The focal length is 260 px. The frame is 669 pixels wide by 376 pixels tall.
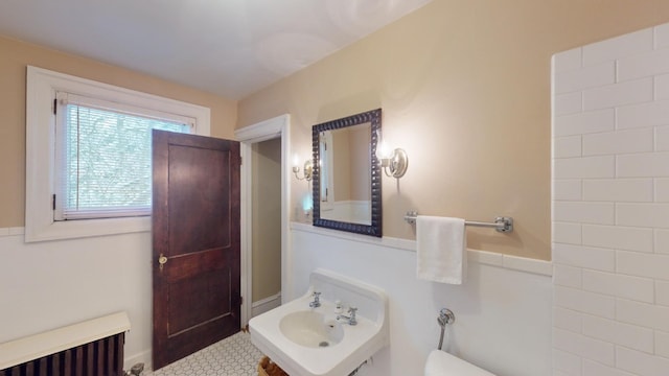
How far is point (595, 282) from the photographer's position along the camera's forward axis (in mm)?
921

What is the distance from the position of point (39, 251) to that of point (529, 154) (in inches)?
115

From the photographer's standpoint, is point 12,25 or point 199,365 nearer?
point 12,25

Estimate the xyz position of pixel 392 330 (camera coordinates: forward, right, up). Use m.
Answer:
(1.48, 0.33, -0.81)

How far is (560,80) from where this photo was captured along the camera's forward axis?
0.98m

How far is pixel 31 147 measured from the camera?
1.72 metres

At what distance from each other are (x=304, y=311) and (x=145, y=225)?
1540mm

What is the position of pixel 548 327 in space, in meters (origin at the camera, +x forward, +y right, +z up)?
(1.00, 0.82, -0.53)

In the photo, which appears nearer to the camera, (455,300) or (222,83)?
(455,300)

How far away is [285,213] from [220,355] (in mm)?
1396

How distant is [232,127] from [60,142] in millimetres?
1295

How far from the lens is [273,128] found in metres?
2.29

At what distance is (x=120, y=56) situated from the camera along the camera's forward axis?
189 centimetres

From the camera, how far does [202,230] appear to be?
2.37 m

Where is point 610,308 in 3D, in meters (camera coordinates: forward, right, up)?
(0.89, 0.94, -0.41)

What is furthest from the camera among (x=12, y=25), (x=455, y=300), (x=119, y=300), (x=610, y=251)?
(x=119, y=300)

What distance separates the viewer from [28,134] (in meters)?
1.71

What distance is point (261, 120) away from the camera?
2.44 metres

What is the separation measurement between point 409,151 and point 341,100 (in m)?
0.62

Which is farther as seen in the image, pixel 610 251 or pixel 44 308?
pixel 44 308

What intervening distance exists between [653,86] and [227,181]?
2.69 metres

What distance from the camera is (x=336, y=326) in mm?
1609

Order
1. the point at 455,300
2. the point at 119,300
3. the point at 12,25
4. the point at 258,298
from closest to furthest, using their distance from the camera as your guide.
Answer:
the point at 455,300 → the point at 12,25 → the point at 119,300 → the point at 258,298
